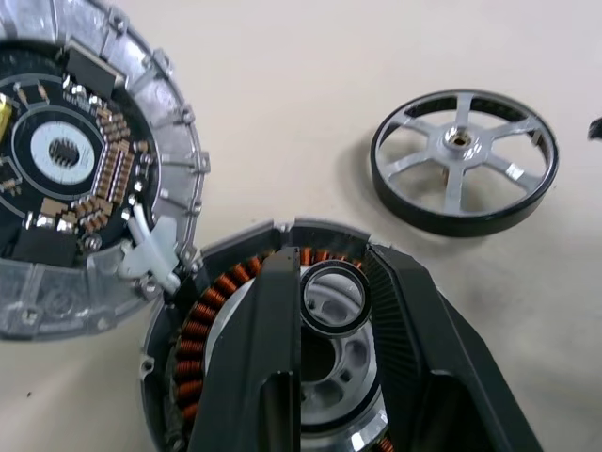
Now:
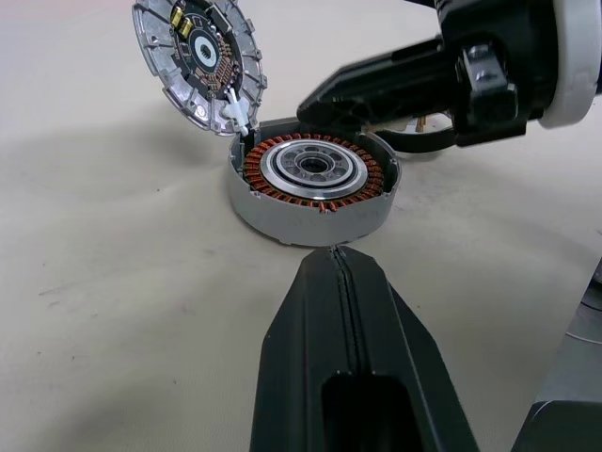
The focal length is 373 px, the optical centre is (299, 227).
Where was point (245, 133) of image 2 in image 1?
[173, 286]
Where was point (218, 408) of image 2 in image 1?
out of view
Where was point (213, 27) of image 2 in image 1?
[80, 90]
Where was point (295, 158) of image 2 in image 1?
hidden
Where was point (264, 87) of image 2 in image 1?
[205, 171]
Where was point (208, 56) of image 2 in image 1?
[72, 162]
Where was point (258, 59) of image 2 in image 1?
[188, 123]
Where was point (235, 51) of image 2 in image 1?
[139, 122]
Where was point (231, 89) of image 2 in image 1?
[137, 208]
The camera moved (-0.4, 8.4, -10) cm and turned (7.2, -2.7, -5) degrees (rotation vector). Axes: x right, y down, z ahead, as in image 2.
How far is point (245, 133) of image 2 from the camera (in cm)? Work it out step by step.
Match in image 1: (173, 286)
Lens distortion: small
Corrected for the turn = (173, 286) rotated by (-7.2, 2.7, 5) degrees = (183, 323)
Parallax in y = 323 - 133 = 190 px
Pixels from centre = 323 - 227 = 96 px
Depth = (focal length * move down - pixels from centre * move ahead) / parallax = (373 * 8.4 - 96 * (-10)) / 190 = (3133.2 - (-960)) / 190 = 4093.2 / 190 = 21.5 cm
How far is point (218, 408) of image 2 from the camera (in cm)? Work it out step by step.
Match in image 1: out of view, so can't triangulate
Depth by eye ~ 12.6 cm
